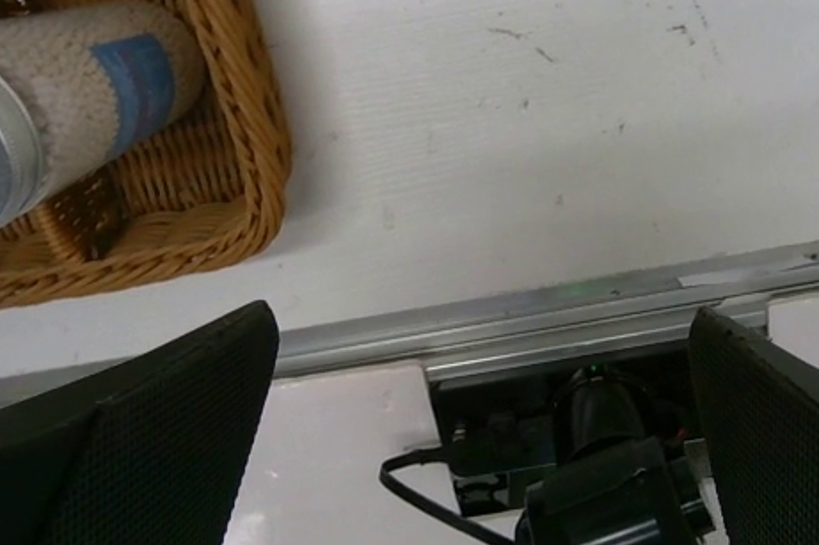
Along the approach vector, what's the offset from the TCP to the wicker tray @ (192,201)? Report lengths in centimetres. 16.0 cm
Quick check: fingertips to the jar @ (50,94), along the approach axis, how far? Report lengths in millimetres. 88 mm
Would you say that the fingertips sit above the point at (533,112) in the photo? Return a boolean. False
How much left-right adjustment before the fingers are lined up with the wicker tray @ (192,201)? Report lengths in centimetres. Left by 15.9 cm
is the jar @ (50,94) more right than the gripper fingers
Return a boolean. False
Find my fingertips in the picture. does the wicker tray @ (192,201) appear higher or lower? Higher
